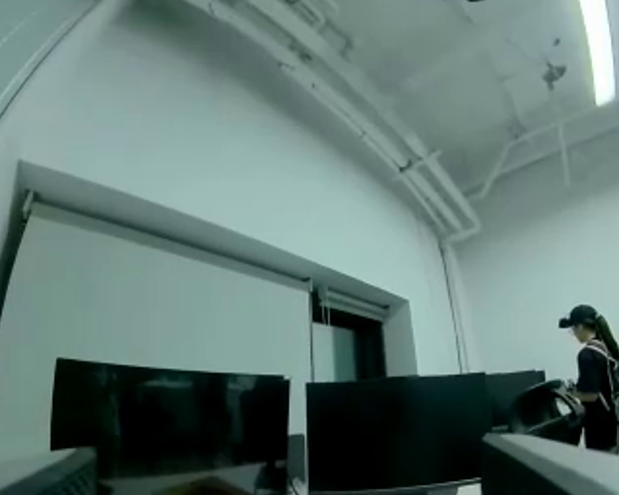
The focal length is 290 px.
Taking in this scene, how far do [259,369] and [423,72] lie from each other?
2.496 meters

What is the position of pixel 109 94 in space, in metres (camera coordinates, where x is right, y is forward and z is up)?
(-0.733, 0.951, 0.616)

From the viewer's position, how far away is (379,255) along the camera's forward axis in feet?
6.323

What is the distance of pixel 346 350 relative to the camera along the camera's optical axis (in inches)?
81.22

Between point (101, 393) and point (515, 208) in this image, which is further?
point (515, 208)

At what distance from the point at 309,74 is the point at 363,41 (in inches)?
34.50

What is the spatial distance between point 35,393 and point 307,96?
2.283 metres

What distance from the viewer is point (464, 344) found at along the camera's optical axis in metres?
2.532

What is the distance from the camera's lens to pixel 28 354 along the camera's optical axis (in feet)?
1.913

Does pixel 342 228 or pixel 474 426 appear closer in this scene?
pixel 474 426

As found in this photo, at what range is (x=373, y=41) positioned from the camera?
2061 mm

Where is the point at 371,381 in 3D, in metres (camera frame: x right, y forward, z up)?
(0.178, 0.750, -0.366)

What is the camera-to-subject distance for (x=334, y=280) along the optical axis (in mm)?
1600

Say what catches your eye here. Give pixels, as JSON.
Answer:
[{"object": "person", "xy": [604, 381]}]

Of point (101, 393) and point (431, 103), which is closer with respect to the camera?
point (101, 393)

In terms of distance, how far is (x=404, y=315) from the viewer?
1.983 metres

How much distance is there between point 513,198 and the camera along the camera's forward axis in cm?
299.4

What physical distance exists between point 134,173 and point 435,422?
1.209 metres
